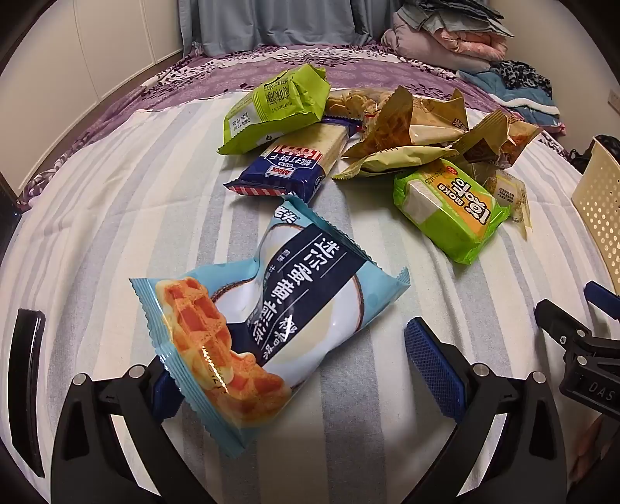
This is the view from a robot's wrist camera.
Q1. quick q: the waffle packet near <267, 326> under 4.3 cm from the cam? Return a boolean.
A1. false

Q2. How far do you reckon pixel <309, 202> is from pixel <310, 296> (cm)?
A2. Best guess: 8.8 cm.

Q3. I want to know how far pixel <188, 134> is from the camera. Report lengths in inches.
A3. Pixel <188, 134> sits about 9.5 in away.

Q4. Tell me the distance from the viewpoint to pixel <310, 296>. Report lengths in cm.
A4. About 8.3 cm.

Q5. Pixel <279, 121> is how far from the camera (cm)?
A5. 15.0 cm, roughly.

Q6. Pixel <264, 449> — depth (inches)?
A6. About 3.1 in from the camera.

